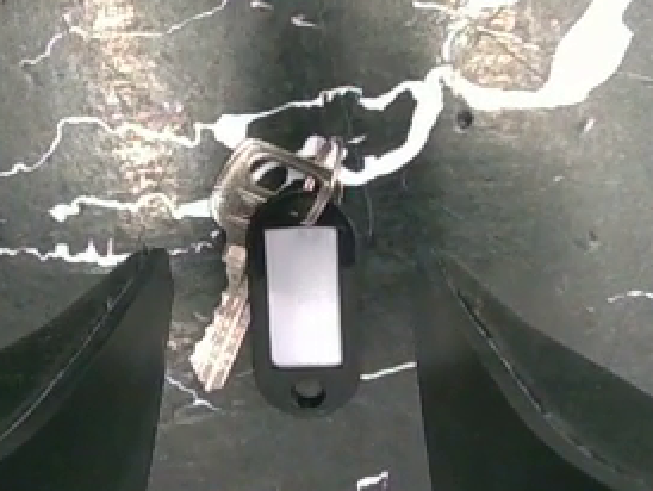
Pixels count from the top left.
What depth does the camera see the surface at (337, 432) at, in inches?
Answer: Roughly 7.9 inches from the viewpoint.
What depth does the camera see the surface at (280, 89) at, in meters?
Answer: I'd estimate 0.181 meters.
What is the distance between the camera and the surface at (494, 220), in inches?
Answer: Its depth is about 7.4 inches.
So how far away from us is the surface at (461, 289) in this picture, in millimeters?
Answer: That's 126 millimeters.
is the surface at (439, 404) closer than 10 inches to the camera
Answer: yep
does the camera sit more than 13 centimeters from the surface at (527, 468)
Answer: nope
